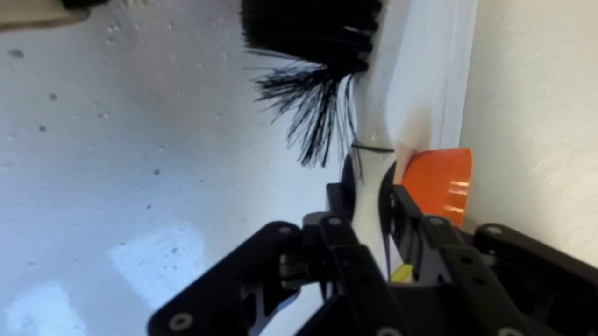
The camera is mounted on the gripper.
Comparing how far the surface at (178, 83) and the orange bowl located at (437, 184) are from the camera, the nearer is the surface at (178, 83).
Seen from the camera, the surface at (525, 87) lies at a depth of nineteen inches.
Measured from the camera, the surface at (209, 215) is six inches away.
The z-distance from the camera to the surface at (366, 93) is six inches.
